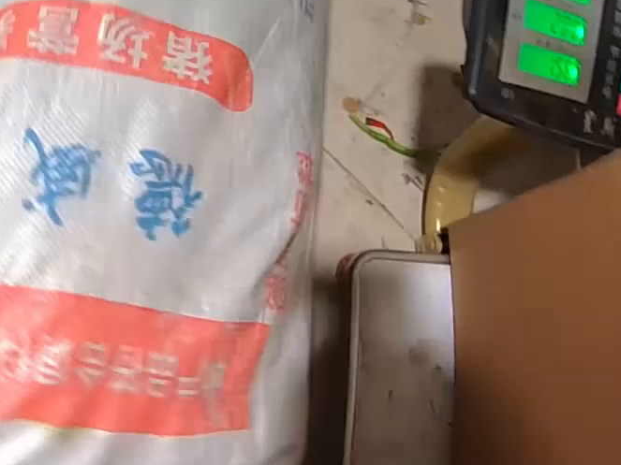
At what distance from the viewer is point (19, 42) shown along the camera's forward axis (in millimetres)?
303

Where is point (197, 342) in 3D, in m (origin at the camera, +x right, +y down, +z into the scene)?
(-0.071, 0.069, 0.354)

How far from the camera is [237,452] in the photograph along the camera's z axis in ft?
1.253

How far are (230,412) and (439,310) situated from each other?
27.6 centimetres

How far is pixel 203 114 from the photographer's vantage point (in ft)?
1.163

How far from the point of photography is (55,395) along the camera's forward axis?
28.8cm

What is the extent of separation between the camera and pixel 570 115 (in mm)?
391

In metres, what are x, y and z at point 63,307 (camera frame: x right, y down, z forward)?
(-0.134, 0.040, 0.291)

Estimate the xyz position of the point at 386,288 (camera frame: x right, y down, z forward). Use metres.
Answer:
(0.076, 0.053, 0.569)

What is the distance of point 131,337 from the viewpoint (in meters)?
0.319

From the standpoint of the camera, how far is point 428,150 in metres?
0.714

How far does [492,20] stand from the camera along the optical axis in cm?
35.1

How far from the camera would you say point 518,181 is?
0.694 metres

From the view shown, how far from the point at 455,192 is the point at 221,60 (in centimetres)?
35.3
